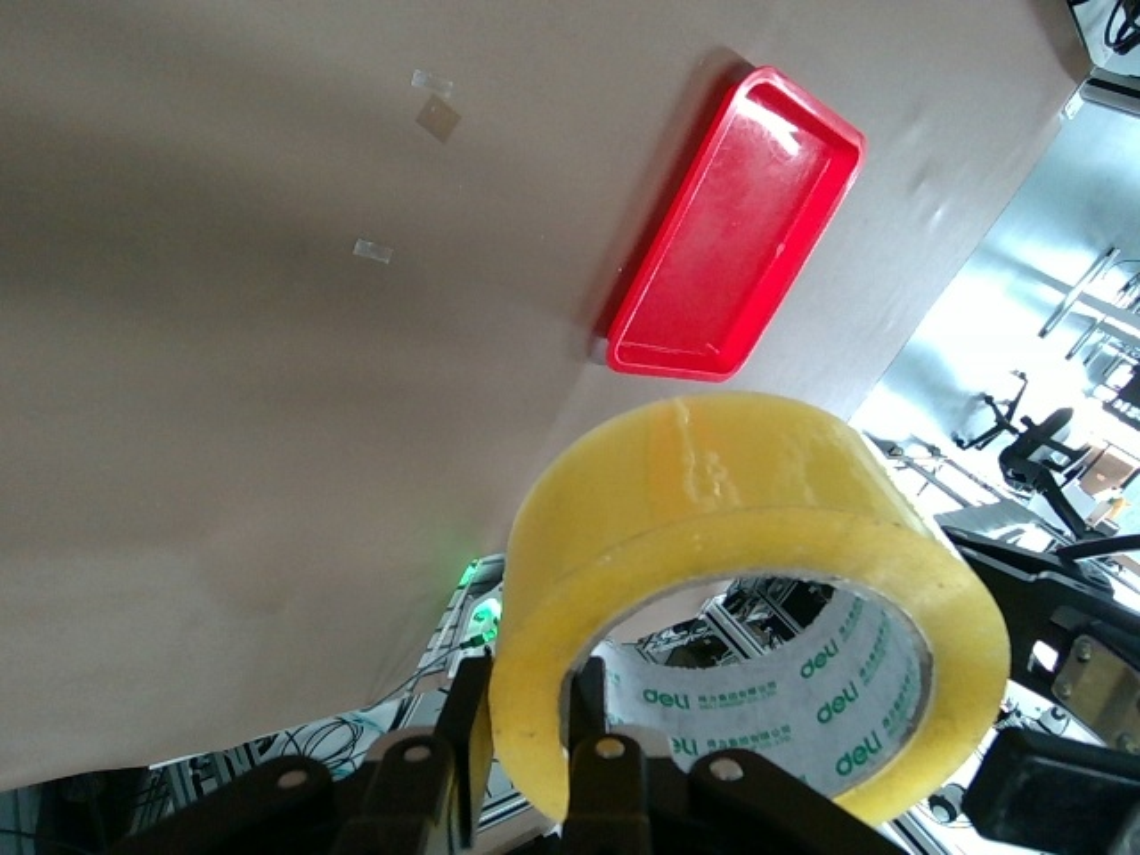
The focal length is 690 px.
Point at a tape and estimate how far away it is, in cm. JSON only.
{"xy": [690, 490], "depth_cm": 12.8}
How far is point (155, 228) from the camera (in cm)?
44.8
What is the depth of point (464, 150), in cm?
54.4
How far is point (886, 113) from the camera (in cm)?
84.6
